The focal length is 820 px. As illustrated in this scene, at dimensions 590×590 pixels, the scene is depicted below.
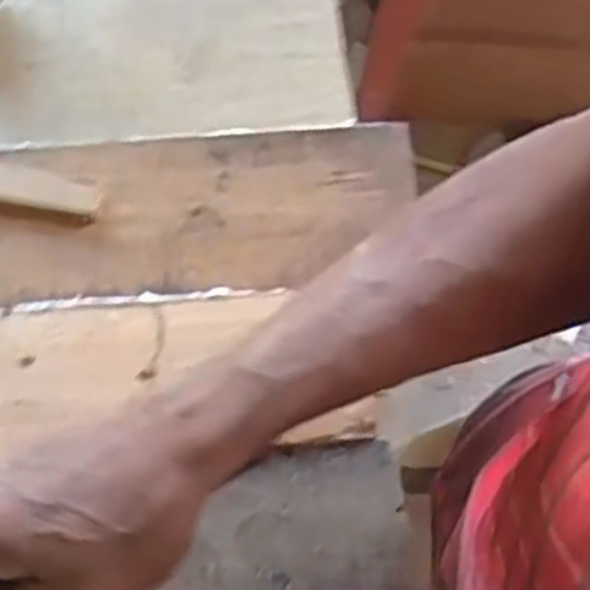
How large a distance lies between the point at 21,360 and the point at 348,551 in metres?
0.213

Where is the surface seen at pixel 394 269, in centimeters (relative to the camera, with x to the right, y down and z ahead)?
(3.9, -0.9, 34.3)

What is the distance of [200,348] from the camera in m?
0.470

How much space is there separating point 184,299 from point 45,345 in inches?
3.33

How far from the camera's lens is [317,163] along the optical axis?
524 mm

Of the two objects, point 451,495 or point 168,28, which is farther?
point 451,495

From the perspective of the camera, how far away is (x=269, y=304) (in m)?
0.482

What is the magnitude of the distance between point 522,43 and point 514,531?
125.4cm

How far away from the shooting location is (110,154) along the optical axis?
1.674 ft

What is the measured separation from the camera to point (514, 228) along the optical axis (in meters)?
0.336

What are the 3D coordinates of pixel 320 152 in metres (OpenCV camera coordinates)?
(0.013, -0.085, 0.527)

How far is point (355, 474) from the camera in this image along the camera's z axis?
45.6 cm

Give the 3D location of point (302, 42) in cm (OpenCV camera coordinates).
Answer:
(0.2, -15.9, 56.4)

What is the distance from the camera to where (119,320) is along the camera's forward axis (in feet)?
1.535

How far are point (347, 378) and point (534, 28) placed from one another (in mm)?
1270

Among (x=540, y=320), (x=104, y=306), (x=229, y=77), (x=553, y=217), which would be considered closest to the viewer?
(x=553, y=217)

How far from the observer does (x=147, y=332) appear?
1.538 feet

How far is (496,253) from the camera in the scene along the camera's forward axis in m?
0.336

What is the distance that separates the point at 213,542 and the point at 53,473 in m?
0.169

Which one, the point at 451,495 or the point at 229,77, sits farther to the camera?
the point at 451,495

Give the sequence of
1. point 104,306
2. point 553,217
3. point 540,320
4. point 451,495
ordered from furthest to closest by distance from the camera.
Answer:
1. point 451,495
2. point 104,306
3. point 540,320
4. point 553,217

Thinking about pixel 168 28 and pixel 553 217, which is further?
pixel 168 28

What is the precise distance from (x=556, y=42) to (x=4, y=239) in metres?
1.208
